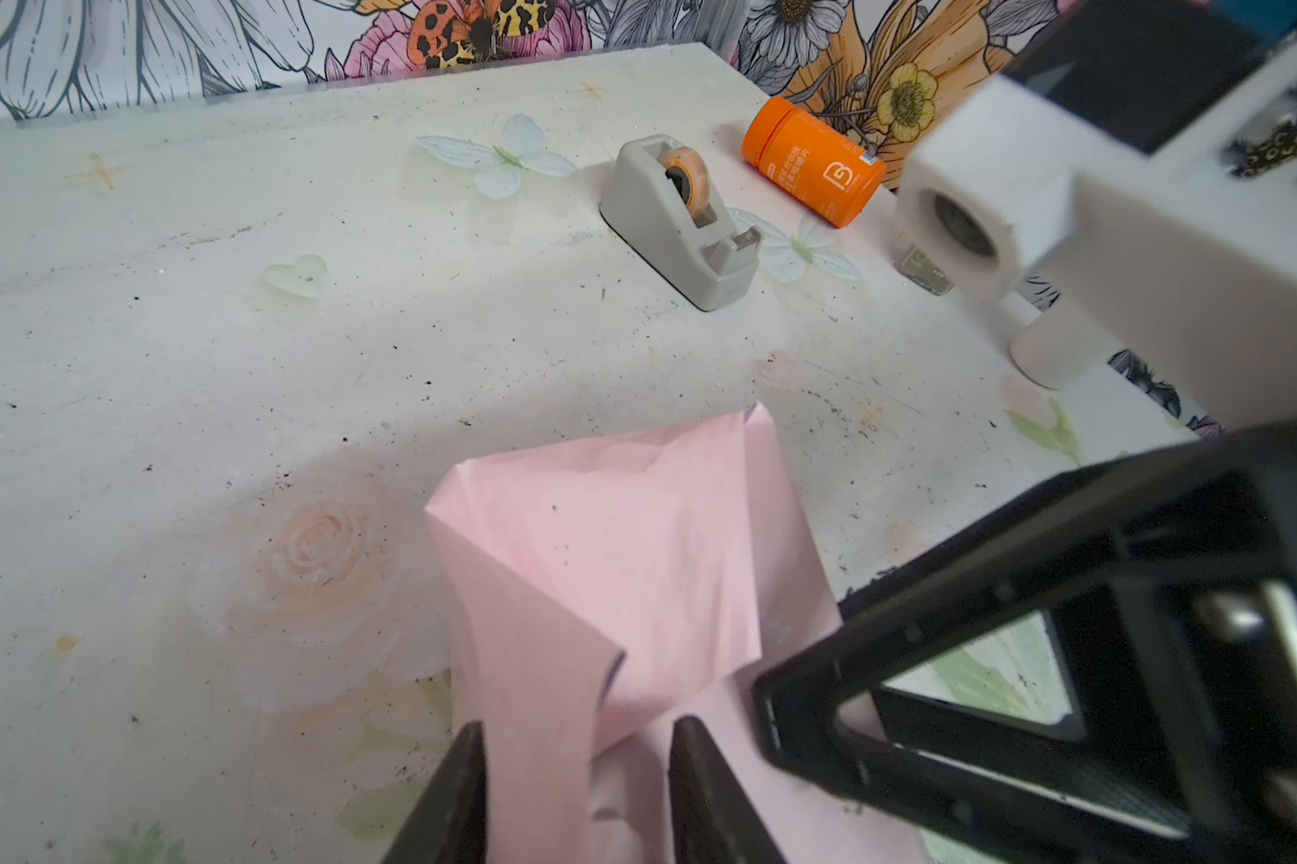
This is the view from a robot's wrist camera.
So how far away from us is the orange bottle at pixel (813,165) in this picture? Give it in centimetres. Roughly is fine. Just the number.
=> 45
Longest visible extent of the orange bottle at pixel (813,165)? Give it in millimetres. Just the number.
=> 113
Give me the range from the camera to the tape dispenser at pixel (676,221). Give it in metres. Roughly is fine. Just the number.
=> 0.36
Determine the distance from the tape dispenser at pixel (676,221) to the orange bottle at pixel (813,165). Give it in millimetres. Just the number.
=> 167
